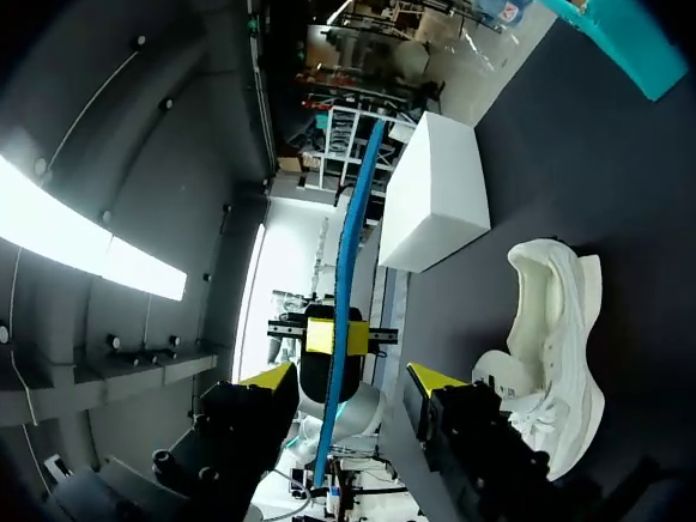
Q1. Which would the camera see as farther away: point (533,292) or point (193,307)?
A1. Point (193,307)

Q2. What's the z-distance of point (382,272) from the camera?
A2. Around 1.37 m

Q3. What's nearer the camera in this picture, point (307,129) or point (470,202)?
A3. Point (470,202)

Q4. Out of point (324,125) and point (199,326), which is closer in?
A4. Point (324,125)

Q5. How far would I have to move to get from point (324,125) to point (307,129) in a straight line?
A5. Around 0.27 m

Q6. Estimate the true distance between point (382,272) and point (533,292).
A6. Around 1.13 m

